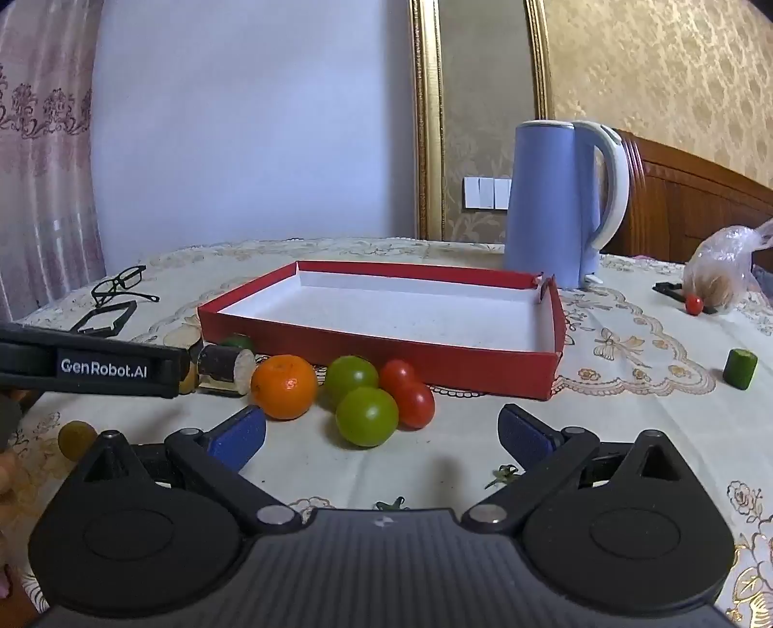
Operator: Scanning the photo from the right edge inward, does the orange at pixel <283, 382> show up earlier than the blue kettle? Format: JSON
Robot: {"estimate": "no"}
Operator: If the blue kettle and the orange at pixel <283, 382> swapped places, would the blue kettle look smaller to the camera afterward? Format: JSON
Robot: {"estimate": "no"}
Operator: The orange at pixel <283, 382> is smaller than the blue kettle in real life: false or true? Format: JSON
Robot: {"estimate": "true"}
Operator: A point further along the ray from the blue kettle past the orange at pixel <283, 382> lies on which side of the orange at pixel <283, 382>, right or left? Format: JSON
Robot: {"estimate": "left"}
